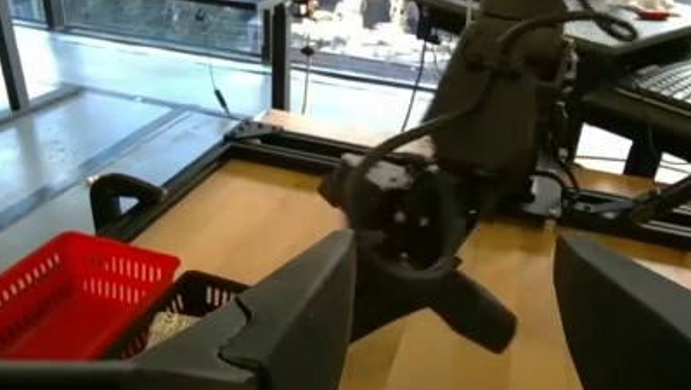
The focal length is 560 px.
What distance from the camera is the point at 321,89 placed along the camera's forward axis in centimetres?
310.3

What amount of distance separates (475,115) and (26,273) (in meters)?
0.372

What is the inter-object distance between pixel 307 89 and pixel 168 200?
2.507 metres

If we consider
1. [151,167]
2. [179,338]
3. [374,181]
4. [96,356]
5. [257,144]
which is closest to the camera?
[179,338]

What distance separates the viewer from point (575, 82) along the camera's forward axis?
0.870m

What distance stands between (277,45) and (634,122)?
5.128ft

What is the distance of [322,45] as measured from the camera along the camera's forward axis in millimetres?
3320

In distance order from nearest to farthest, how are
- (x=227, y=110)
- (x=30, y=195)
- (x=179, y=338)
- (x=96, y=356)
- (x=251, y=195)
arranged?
(x=179, y=338) → (x=96, y=356) → (x=251, y=195) → (x=30, y=195) → (x=227, y=110)

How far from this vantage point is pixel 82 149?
249.7cm

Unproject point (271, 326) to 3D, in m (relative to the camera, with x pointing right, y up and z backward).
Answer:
(-0.009, -0.016, -0.070)

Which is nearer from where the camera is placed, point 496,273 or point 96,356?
point 96,356

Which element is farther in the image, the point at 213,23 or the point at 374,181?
the point at 213,23

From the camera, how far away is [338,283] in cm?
9.0

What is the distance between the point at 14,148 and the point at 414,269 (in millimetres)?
2571

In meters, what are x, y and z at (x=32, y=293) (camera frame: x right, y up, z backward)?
(-0.246, -0.077, -0.474)

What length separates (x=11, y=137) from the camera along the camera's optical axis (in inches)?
100.80

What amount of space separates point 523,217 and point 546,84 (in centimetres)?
32.1

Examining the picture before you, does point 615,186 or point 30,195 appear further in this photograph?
point 30,195

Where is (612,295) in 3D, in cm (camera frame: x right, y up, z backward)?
(3.9, -1.5, -7.9)

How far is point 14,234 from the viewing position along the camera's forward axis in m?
1.960

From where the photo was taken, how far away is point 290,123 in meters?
0.843

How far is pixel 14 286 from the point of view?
1.505 ft

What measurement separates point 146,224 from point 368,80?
2.742m
